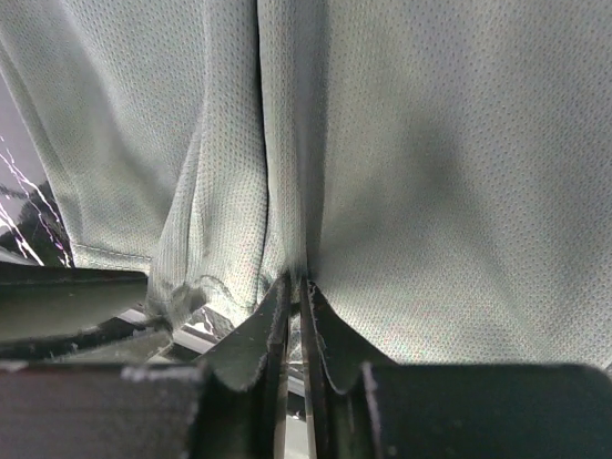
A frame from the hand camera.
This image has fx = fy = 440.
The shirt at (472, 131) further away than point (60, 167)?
No
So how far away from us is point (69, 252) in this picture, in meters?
0.233
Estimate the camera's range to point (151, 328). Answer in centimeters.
13.9
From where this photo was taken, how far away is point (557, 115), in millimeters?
87
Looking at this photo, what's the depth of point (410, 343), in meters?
0.146
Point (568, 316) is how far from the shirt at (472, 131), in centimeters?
5.3
